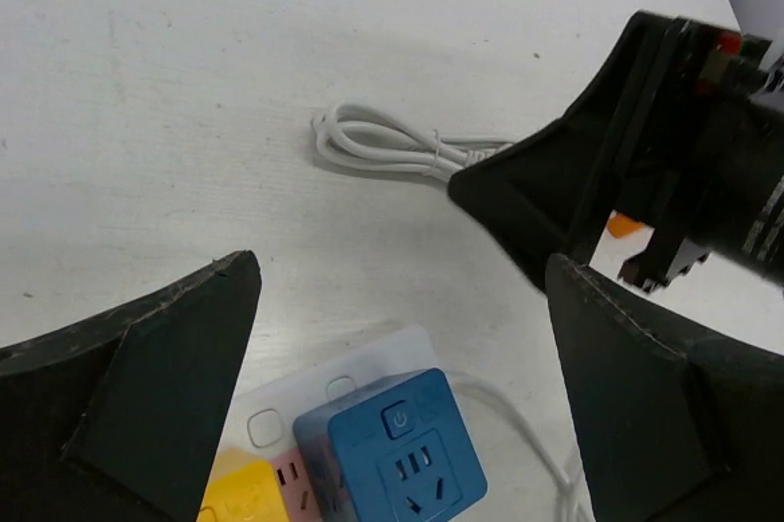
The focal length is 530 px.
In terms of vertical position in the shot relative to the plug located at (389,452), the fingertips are further up.
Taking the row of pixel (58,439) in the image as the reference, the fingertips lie above it.
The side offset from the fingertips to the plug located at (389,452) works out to 0.7 cm left.
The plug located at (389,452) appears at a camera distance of 21.5 cm.
